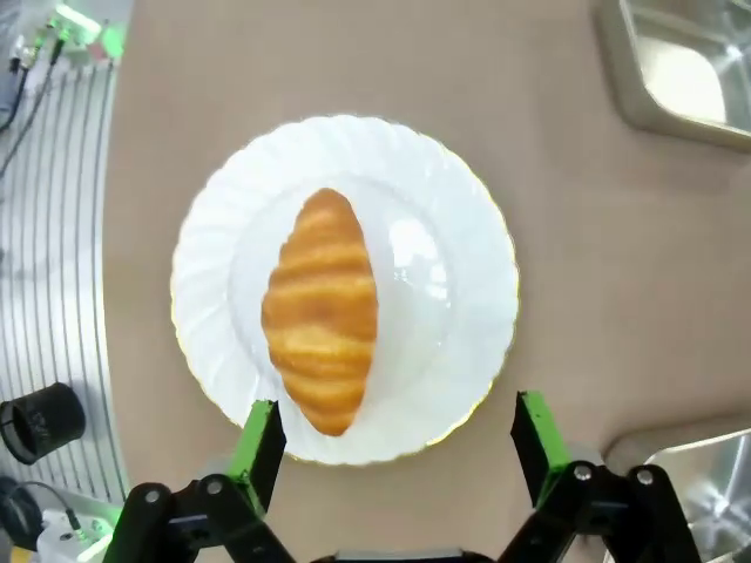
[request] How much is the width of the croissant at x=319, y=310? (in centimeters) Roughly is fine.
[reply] 7 centimeters.
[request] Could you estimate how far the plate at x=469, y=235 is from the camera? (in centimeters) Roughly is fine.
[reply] 25 centimeters.
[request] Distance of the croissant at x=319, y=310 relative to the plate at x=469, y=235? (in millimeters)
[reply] 102 millimeters.
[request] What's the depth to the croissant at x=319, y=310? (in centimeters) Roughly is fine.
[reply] 22 centimeters.
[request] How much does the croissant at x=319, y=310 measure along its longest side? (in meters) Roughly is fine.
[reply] 0.14 meters.
